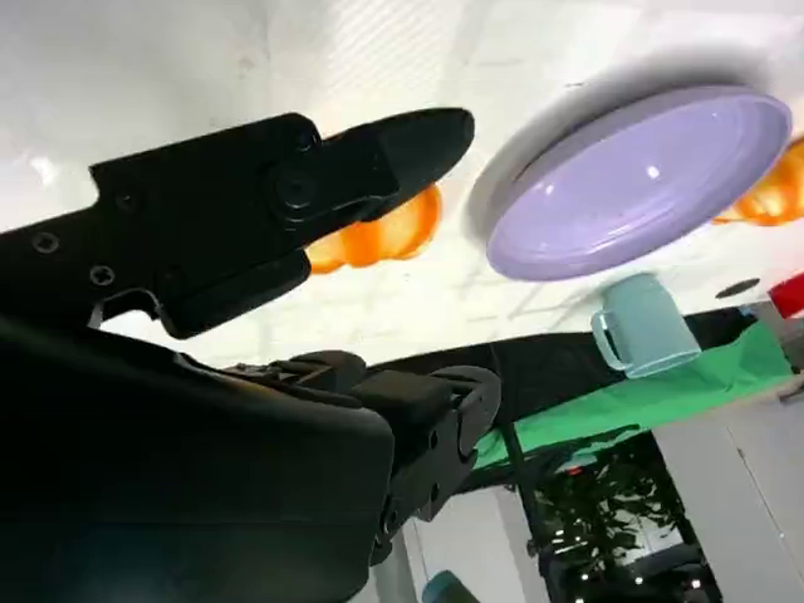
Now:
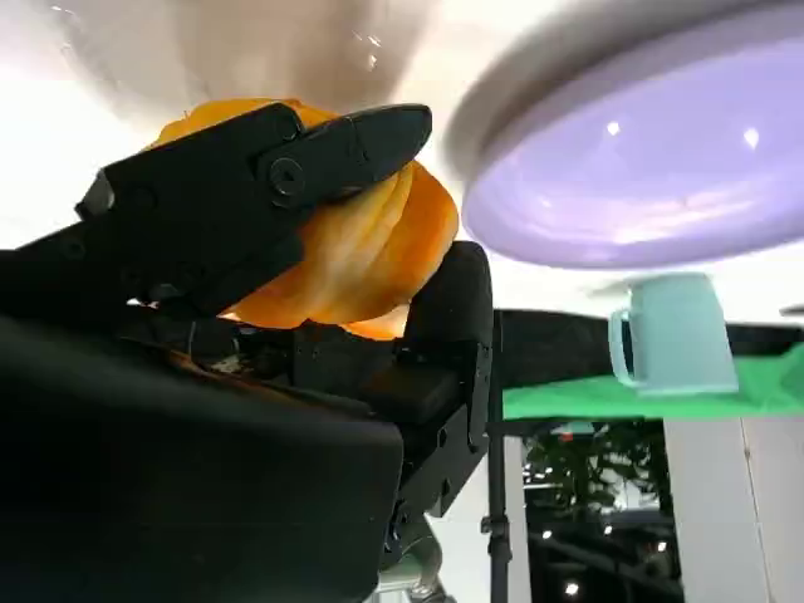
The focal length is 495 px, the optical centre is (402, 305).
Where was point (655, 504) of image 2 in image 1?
[676, 536]
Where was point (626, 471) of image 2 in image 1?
[638, 508]
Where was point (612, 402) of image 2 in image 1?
[606, 415]
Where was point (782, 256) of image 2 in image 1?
[699, 246]
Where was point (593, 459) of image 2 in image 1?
[603, 503]
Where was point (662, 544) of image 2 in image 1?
[696, 581]
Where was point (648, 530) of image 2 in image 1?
[678, 570]
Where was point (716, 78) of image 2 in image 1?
[621, 138]
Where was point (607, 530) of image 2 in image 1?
[638, 581]
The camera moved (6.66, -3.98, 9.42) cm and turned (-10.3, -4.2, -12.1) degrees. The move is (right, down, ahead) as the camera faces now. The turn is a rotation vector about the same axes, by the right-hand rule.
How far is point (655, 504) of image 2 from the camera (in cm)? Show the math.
Match in image 1: (676, 536)
Lens distortion: small
Without the rotation = (676, 536) rotated by (10.3, 4.2, 12.1) degrees = (658, 495)
Shift in y = 495 - 504 = -9 px, too small to triangulate
Depth by eye ~ 394.3 cm
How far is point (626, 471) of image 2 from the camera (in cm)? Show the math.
Match in image 1: (638, 508)
Lens distortion: small
Without the rotation = (638, 508) rotated by (10.3, 4.2, 12.1) degrees = (629, 462)
Shift in y = 462 - 471 = -9 px, too small to triangulate
Depth by eye ~ 397.7 cm
